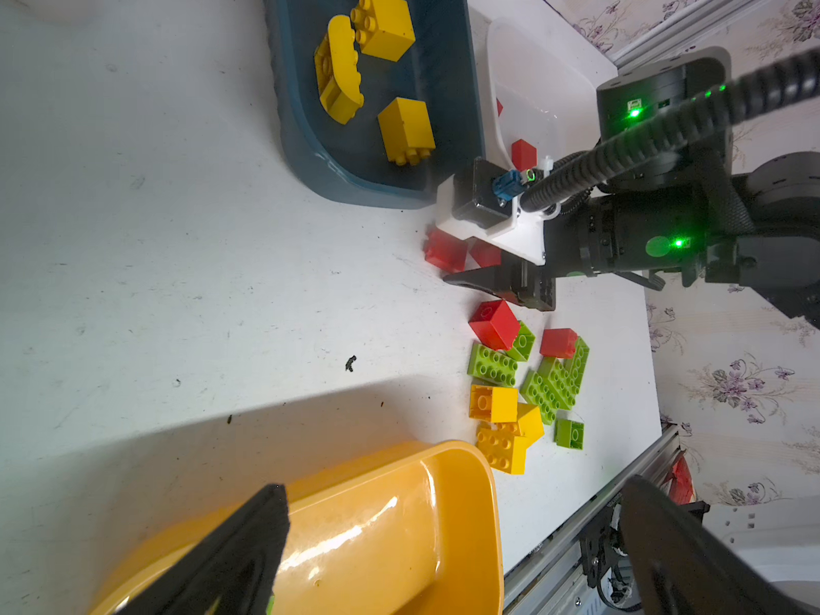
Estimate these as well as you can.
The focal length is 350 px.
**How big is the sideways gap from the hand to the red lego seen at x=493, y=323, and which way? Use centimeters. Leave out the unit. Positive means right.**
+3

**By how much should the gripper move forward to bring its tips level with the red lego seen at x=493, y=323? Use centimeters. Leave out the unit.**
24

**How much reach is still needed along the approach axis to get level with the lime green brick seen at x=490, y=366? Use centimeters. Leave out the unit.**
23

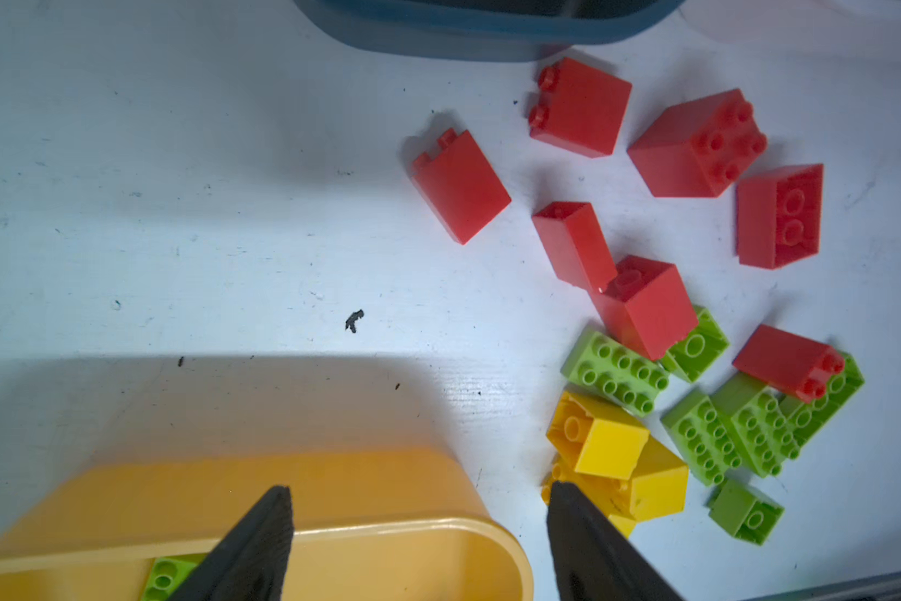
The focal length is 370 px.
**How big is the sideways gap from the hand to the lime green brick seen at x=606, y=368, and which way? Use centimeters. Leave out the unit. Positive means right.**
+11

**By how much should the gripper move forward to bring its tips level with the red lego seen at x=700, y=145? Use centimeters. Leave out the unit.**
11

**How much reach is still needed along the approach axis to get level with the lime green brick seen at x=606, y=368? Use centimeters. Leave out the unit.**
11

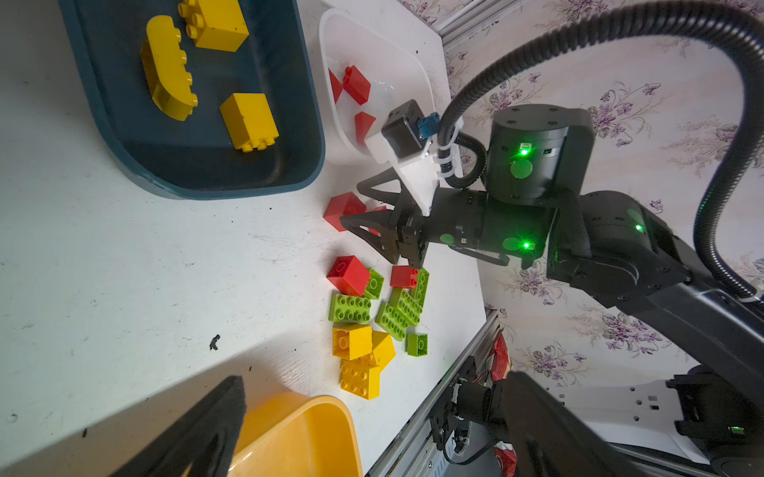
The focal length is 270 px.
**How big is the sideways gap from the hand to the red lego seen at x=348, y=275, and which way? Use centimeters. Leave out the unit. Use signs: + is right.**
-3

**By how much should the gripper move forward to bring its tips level with the dark teal tray seen at x=181, y=159? Use centimeters. Leave out the unit.**
17

**How much reach is still needed along the approach axis to get level with the red lego seen at x=348, y=275? Use centimeters. Leave out the unit.**
21

